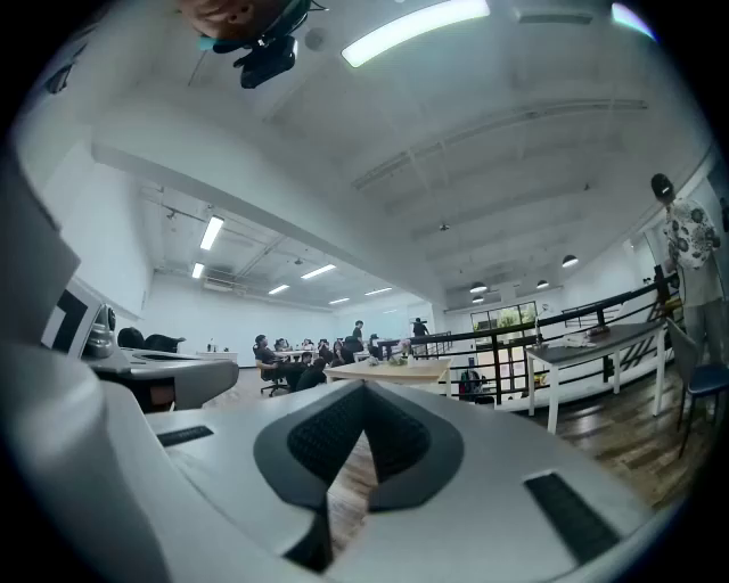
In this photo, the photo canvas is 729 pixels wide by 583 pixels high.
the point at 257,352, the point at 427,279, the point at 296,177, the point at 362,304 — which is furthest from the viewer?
the point at 362,304

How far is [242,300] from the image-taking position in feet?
18.80

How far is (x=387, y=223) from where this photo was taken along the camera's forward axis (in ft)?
10.65

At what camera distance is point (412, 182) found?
8.669ft

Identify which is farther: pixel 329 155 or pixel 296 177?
pixel 329 155

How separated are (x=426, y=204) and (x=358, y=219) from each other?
5.132ft

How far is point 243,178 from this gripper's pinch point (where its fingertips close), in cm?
165.0

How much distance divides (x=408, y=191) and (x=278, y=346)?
20.131 ft

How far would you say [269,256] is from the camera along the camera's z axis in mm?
4669

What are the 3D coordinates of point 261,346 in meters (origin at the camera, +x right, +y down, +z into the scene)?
(-2.058, 1.122, 3.085)

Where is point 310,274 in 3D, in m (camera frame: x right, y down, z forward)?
(-1.396, -0.426, 4.394)

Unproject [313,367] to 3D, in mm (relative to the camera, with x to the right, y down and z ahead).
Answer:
(-800, 1227, 2581)

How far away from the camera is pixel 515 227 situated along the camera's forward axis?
3.75 m

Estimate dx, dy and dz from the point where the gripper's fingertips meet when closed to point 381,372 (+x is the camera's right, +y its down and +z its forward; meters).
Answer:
(0.164, 0.681, 1.344)

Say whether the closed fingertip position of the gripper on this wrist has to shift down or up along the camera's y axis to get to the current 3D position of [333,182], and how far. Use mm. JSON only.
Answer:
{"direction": "up", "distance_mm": 1464}

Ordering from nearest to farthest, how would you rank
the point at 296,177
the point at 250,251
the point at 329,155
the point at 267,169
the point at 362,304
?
the point at 267,169 → the point at 296,177 → the point at 329,155 → the point at 250,251 → the point at 362,304

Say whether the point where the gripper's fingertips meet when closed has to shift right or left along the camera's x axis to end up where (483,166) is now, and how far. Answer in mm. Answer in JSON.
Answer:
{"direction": "right", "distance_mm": 2037}

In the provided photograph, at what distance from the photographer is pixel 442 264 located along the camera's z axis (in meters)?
5.79

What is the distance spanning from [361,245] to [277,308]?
5909 millimetres

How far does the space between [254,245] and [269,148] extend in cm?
306.4

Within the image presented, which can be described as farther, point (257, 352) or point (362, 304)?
point (362, 304)

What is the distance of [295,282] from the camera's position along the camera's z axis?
22.705ft

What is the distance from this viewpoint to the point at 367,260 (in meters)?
2.42

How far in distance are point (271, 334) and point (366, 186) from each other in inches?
252.45

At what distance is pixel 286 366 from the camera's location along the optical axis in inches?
115.40

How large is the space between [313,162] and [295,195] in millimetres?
664

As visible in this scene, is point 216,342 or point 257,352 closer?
point 257,352
